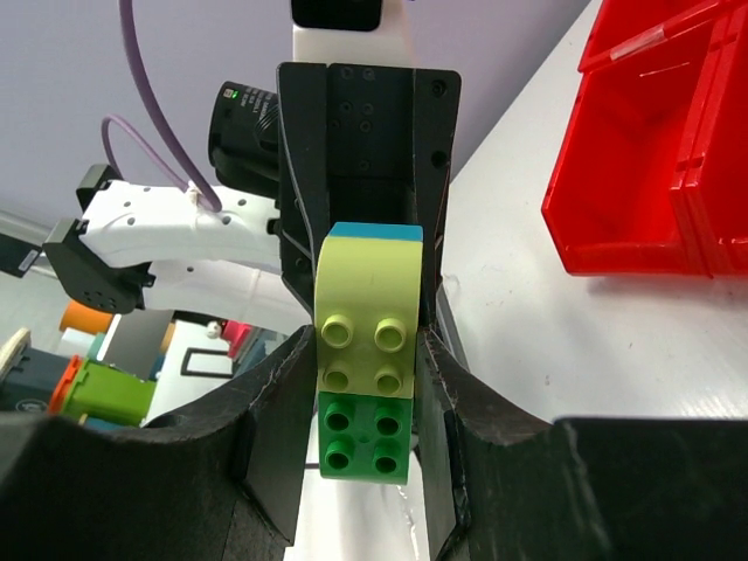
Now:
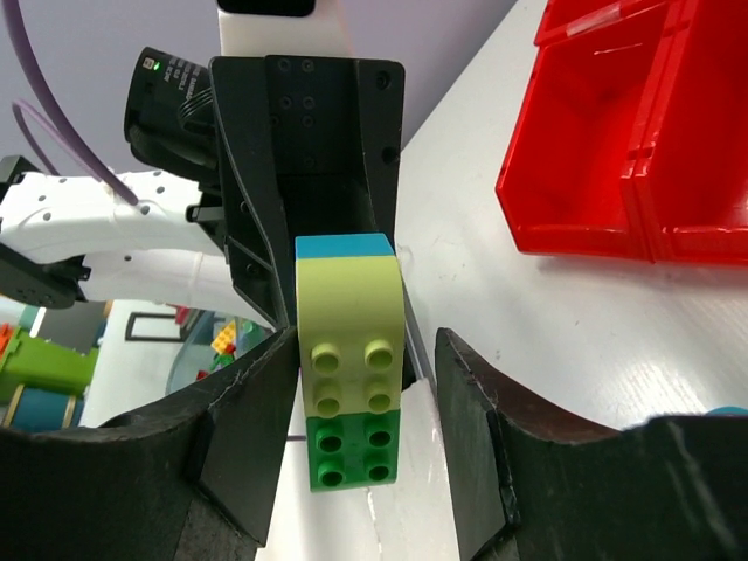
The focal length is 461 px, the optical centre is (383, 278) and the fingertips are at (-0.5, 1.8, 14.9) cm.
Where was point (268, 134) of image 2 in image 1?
[321, 135]
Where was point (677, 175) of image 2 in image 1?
[732, 186]
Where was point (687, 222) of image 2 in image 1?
[746, 235]
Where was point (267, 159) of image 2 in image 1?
[319, 155]
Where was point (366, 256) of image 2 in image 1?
[392, 240]
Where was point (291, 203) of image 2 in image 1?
[340, 203]
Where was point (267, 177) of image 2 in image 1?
[317, 171]
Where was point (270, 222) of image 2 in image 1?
[315, 212]
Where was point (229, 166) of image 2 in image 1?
[286, 164]
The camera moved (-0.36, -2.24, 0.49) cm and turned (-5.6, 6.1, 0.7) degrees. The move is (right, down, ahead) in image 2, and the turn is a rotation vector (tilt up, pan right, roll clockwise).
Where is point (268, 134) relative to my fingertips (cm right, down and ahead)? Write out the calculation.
Match in image 1: (321, 135)
Lens distortion: small
Without the rotation = (321, 135) rotated by (5.6, -6.1, -0.7) degrees = (265, 81)
Parallax in y = 81 − 134 = -53 px
Pixels from centre = 81 − 278 = -197 px
Depth = (focal length × move down − pixels from centre × move ahead) ÷ parallax = (461 × (-2.24) − (-197) × 0.49) ÷ (-53) = (-1032.64 − (-96.53)) ÷ (-53) = -936.11 ÷ (-53) = 17.7 cm
Right of the camera = (x − centre x) × depth ÷ focal length = (268 − 383) × 17.7 ÷ 461 = -4.4 cm
Down from the camera = (y − centre y) × depth ÷ focal length = (134 − 278) × 17.7 ÷ 461 = -5.5 cm
Offset = (right, down, depth) − fingertips = (-4.4, -5.5, 17.7) − (-0.5, 1.8, 14.9) = (-3.9, -7.3, 2.8) cm
Would closing now pinch that exact spot? no
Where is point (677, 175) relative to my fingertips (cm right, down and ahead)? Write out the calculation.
Match in image 1: (732, 186)
Lens distortion: small
Without the rotation = (732, 186) rotated by (5.6, -6.1, -0.7) degrees = (666, 143)
Parallax in y = 143 − 175 = -32 px
Pixels from centre = 143 − 278 = -135 px
Depth = (focal length × move down − pixels from centre × move ahead) ÷ parallax = (461 × (-2.24) − (-135) × 0.49) ÷ (-32) = (-1032.64 − (-66.15)) ÷ (-32) = -966.49 ÷ (-32) = 30.2 cm
Right of the camera ≈ 19.6 cm
Down from the camera ≈ -6.8 cm
Offset = (right, down, depth) − fingertips = (19.6, -6.8, 30.2) − (-0.5, 1.8, 14.9) = (20.1, -8.6, 15.3) cm
Would closing now pinch that exact spot? no
